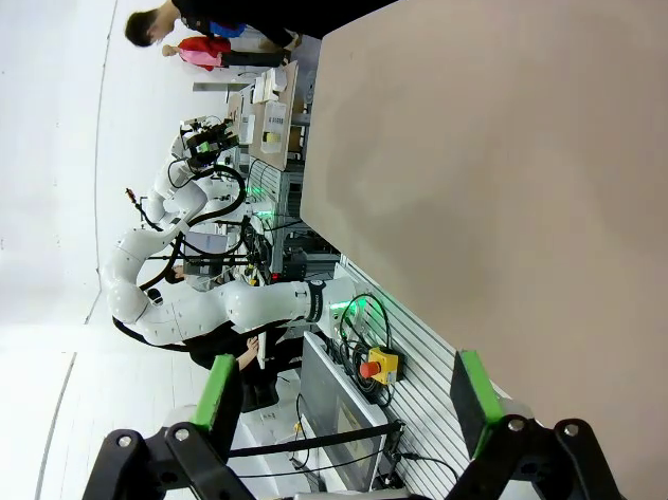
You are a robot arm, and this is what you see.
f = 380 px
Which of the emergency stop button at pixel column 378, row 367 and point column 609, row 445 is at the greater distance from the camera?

the emergency stop button at pixel column 378, row 367

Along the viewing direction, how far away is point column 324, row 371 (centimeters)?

124.7 centimeters

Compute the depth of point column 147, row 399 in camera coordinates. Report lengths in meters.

2.390 meters

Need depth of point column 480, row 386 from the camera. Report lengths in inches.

4.2 inches

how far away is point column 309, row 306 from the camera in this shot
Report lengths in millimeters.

1100 millimeters

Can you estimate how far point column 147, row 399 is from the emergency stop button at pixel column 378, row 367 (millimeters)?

2218 millimeters

